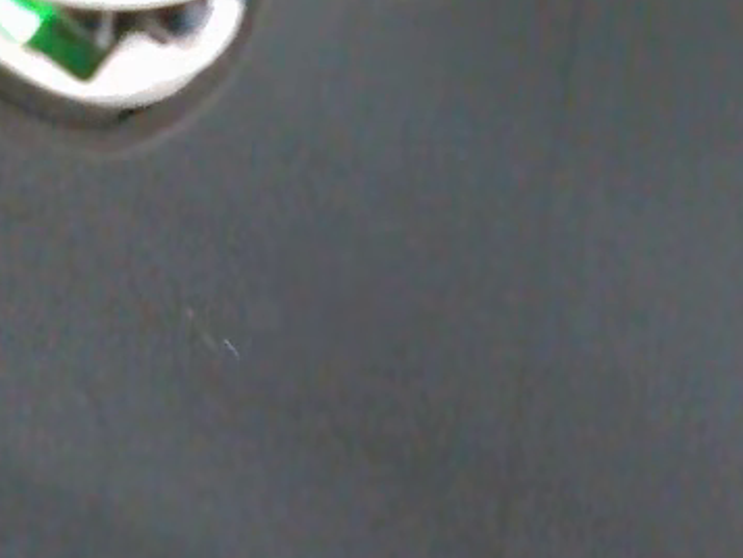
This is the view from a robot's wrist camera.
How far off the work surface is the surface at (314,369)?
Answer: It's 0.0 inches up.
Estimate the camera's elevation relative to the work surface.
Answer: It's 11.1 inches up.
